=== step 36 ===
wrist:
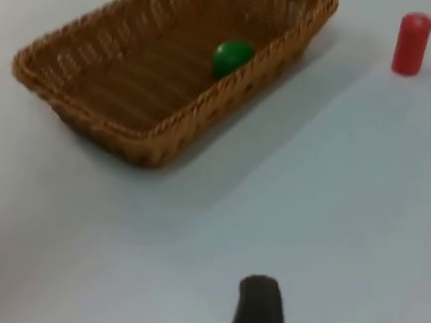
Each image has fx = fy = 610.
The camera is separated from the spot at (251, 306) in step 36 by 0.102 metres.
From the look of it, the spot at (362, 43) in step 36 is 0.673 metres from the camera.
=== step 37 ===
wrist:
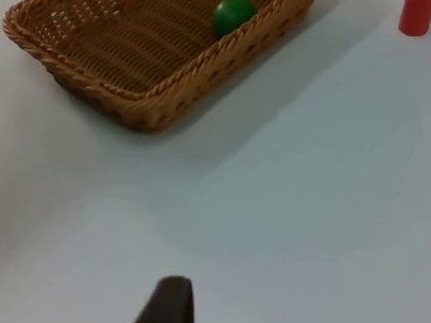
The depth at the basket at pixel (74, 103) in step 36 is 0.511 metres.
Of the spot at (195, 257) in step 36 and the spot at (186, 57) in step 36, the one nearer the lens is the spot at (195, 257) in step 36.
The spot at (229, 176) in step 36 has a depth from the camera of 0.537 metres.
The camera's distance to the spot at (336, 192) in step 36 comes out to 0.522 metres.
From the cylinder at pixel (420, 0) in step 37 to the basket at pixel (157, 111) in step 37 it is 0.282 metres.
